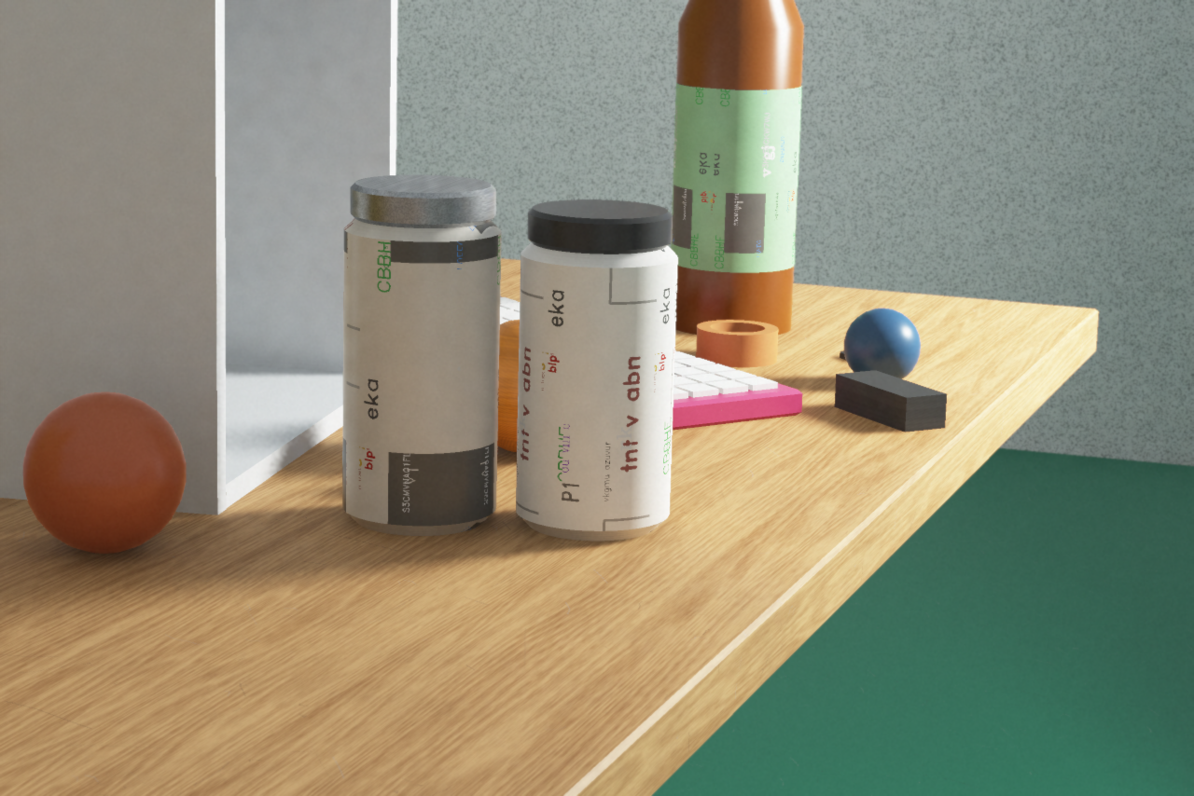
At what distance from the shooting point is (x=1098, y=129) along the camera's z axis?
439.6 centimetres

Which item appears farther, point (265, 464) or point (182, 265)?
point (265, 464)

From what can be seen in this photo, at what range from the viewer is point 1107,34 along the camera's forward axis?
171.72 inches

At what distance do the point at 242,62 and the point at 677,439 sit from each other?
1.013 ft

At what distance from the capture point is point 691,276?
1.608 meters

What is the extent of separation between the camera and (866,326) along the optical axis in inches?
57.54

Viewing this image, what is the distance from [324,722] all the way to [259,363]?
55.4cm

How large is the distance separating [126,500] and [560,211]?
0.722ft

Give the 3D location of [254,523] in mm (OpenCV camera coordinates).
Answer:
(-149, 55, 1154)

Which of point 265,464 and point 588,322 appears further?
point 265,464

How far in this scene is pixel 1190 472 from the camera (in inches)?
173.74

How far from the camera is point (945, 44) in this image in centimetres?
444.5

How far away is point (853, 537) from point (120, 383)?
1.079ft

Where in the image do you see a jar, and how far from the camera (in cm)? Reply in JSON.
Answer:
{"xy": [421, 354], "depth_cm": 111.7}

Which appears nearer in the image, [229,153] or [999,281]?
[229,153]

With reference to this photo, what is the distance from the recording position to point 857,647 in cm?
341.3

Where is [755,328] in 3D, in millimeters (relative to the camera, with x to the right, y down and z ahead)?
(92, -41, 1548)

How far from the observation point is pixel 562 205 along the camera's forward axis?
1.145 m
